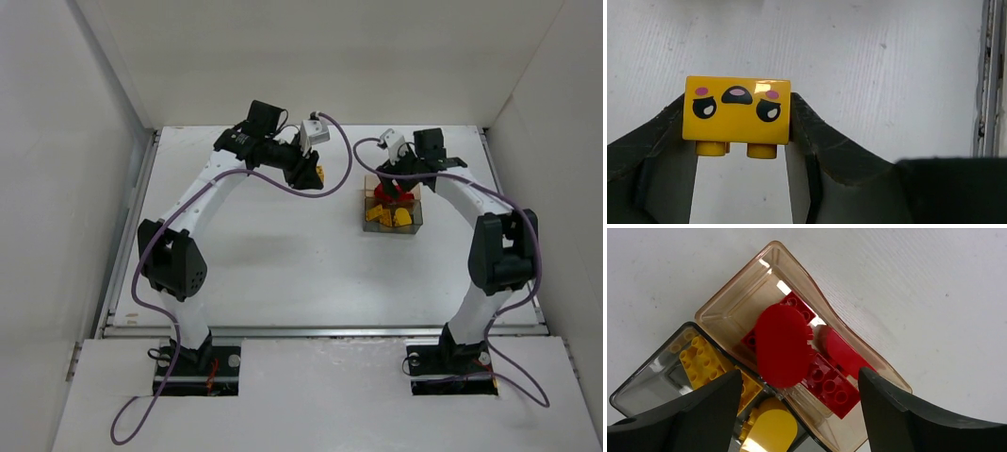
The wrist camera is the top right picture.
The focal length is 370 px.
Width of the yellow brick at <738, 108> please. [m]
Roughly 0.019 m.

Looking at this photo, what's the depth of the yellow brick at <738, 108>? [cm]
It's about 11.2 cm away.

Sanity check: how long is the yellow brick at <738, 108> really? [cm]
About 3.2 cm.

